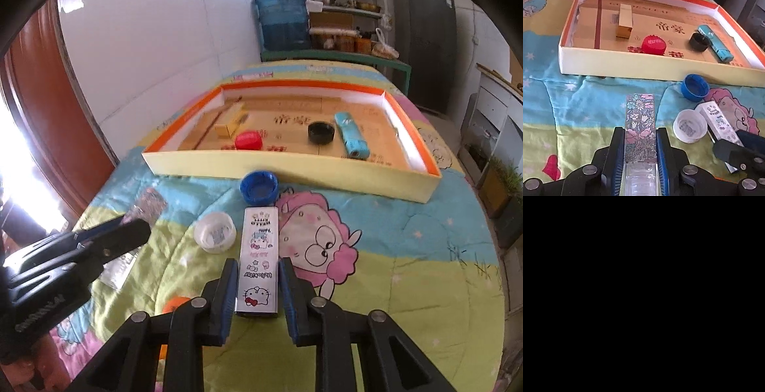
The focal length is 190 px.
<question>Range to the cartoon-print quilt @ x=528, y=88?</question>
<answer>6.1 inches.</answer>
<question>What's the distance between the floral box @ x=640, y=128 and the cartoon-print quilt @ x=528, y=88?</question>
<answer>4.5 inches.</answer>
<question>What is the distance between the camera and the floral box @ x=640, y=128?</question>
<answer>4.7 inches.</answer>
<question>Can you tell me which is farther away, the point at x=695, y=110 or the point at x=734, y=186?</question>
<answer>The point at x=695, y=110.</answer>
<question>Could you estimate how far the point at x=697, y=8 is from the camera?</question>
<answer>14.7 inches.</answer>
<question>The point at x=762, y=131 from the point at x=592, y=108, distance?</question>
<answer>7.7 inches.</answer>
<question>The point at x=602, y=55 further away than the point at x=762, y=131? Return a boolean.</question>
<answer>False</answer>
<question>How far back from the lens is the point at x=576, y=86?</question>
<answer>6.8 inches.</answer>
